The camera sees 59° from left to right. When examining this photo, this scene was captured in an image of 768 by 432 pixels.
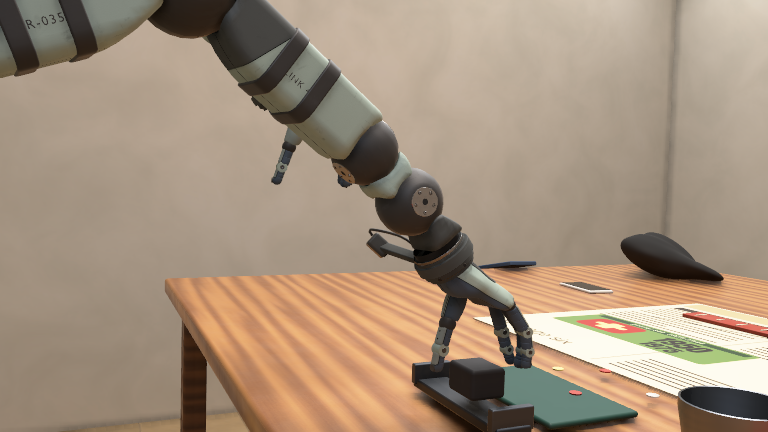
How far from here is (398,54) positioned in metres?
3.126

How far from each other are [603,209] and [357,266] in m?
1.439

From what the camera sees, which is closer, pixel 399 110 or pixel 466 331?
pixel 466 331

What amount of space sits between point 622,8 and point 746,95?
77.7cm

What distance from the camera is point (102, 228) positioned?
267.1 centimetres

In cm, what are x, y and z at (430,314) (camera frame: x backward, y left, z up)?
(-141.7, -9.7, -20.6)

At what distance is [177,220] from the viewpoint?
2.782 metres

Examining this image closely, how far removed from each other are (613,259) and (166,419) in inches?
94.87

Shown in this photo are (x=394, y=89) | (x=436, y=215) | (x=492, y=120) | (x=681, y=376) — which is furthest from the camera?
(x=492, y=120)

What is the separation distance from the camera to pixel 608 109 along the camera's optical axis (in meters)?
3.625

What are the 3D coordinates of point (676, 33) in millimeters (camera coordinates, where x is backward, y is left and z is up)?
(-3766, -1626, 1015)

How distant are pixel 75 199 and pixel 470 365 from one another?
7.460 feet

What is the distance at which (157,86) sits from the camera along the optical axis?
8.925 ft

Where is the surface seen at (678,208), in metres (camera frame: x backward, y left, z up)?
(-3.748, -1.629, 0.041)

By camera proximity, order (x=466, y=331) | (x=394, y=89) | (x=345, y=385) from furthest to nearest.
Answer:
1. (x=394, y=89)
2. (x=466, y=331)
3. (x=345, y=385)

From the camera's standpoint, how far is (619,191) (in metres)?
3.688

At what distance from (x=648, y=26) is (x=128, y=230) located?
9.428 ft

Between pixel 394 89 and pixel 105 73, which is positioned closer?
pixel 105 73

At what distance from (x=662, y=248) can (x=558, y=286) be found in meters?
0.405

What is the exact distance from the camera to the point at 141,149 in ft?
8.893

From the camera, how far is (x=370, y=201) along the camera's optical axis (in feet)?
10.218

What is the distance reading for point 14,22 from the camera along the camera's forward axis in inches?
18.85

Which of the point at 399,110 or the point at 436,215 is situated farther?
the point at 399,110
